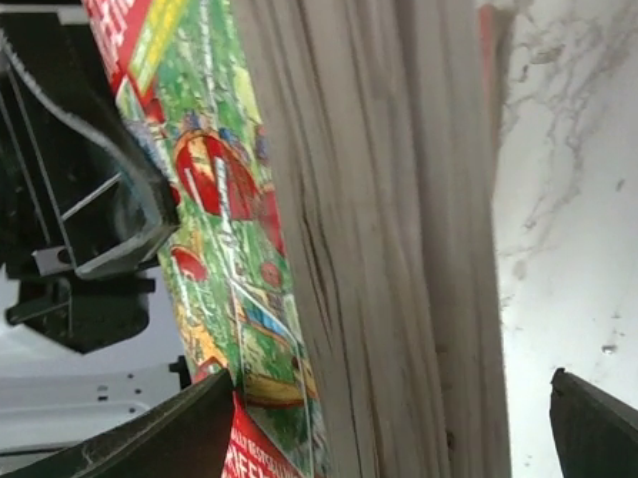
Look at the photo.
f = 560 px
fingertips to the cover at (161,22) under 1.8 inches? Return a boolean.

False

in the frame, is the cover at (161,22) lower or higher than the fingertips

Higher

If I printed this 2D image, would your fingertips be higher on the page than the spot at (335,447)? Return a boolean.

True

